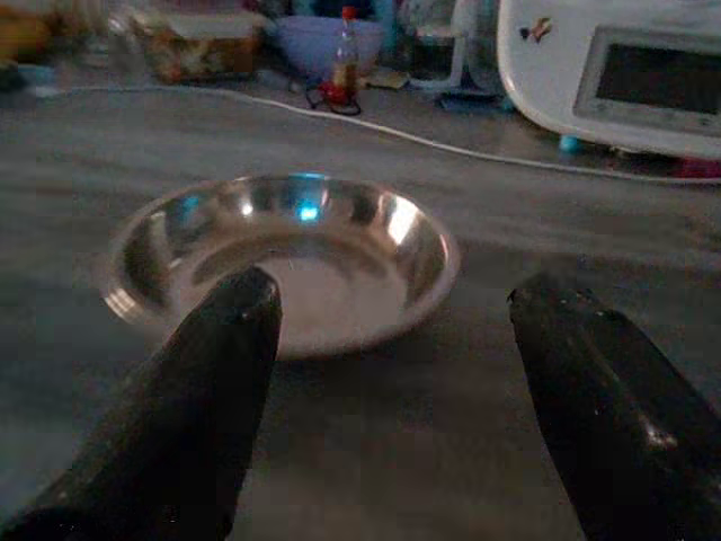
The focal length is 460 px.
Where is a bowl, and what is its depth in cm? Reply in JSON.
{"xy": [282, 253], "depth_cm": 22.6}
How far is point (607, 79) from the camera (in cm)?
37.5
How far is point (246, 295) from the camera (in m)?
0.084
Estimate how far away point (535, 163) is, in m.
0.365
